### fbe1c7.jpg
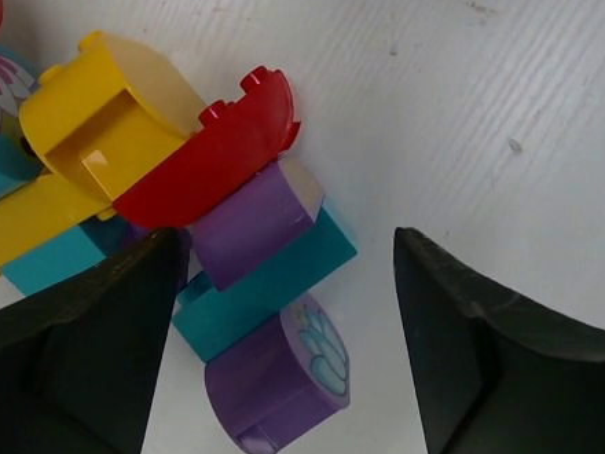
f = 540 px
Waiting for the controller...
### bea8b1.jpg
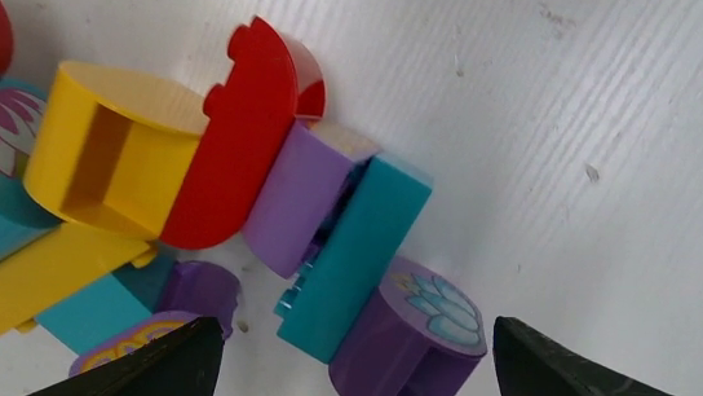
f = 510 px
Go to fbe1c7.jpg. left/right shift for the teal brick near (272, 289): left 0.4 centimeters
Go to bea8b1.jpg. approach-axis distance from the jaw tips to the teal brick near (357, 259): 0.7 centimeters
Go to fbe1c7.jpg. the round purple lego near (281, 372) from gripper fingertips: 4.2 centimeters
